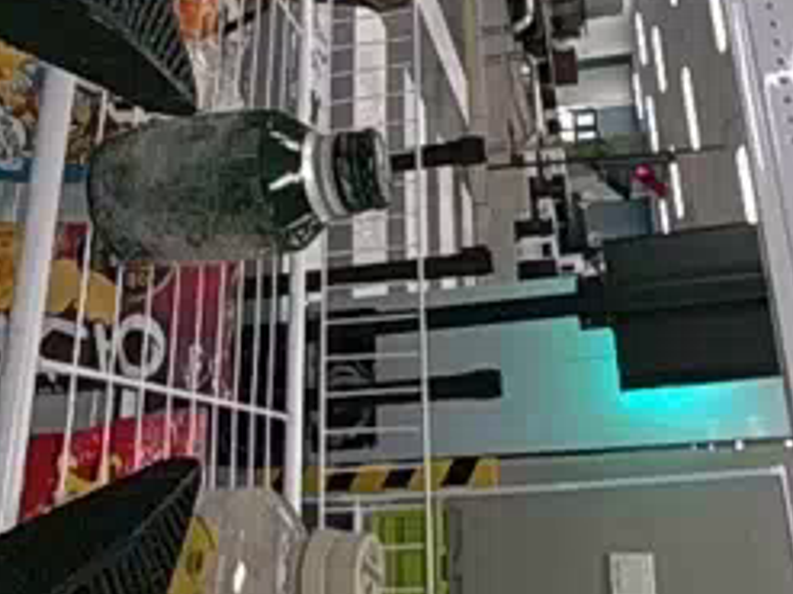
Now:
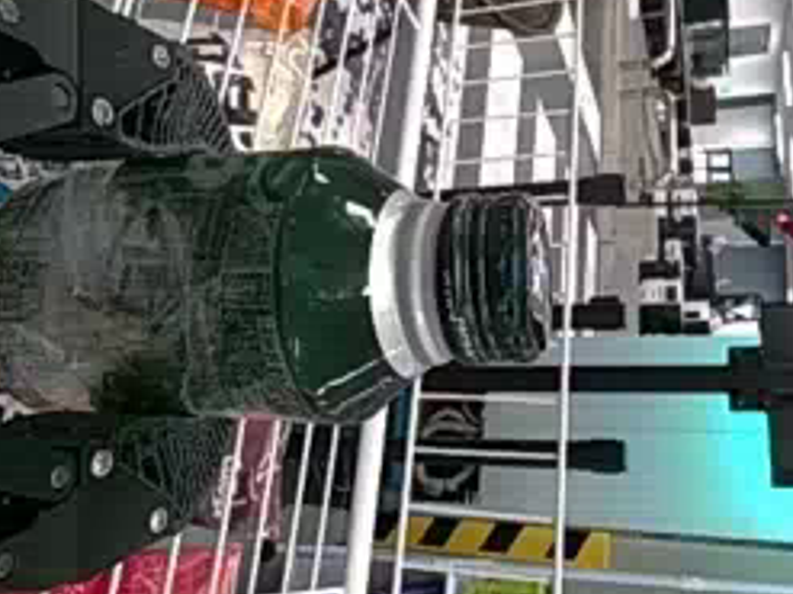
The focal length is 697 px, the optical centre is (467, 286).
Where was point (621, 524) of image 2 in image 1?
[505, 448]
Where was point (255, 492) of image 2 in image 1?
[212, 370]
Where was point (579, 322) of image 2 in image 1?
[455, 271]
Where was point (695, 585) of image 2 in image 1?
[564, 487]
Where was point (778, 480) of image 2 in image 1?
[625, 384]
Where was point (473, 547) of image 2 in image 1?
[375, 486]
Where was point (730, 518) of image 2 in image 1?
[599, 429]
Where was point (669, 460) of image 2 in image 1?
[543, 387]
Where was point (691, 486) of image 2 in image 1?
[564, 407]
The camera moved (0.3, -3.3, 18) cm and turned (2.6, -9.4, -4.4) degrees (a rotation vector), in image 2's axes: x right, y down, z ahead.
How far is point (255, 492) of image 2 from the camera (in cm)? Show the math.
In image 1: (212, 370)
Lens distortion: small
Without the rotation = (212, 370) rotated by (-2.6, 9.4, 4.4) degrees = (328, 383)
Disparity in y = 383 - 492 = -109 px
Pixels from centre = 383 - 286 = 97 px
Depth = (focal length × move down - pixels from centre × move ahead) / disparity = (697 × (-3.3) - 97 × 18) / (-109) = (-2300.1 - 1746) / (-109) = -4046.1 / (-109) = 37.1 cm
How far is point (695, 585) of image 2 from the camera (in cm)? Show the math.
In image 1: (564, 487)
Lens distortion: small
Without the rotation = (564, 487) rotated by (-2.6, 9.4, 4.4) degrees = (669, 541)
Disparity in y = 541 - 585 = -44 px
Pixels from centre = 541 - 286 = 255 px
Depth = (focal length × move down - pixels from centre × move ahead) / disparity = (697 × (-3.3) - 255 × 18) / (-44) = (-2300.1 - 4590) / (-44) = -6890.1 / (-44) = 156.6 cm
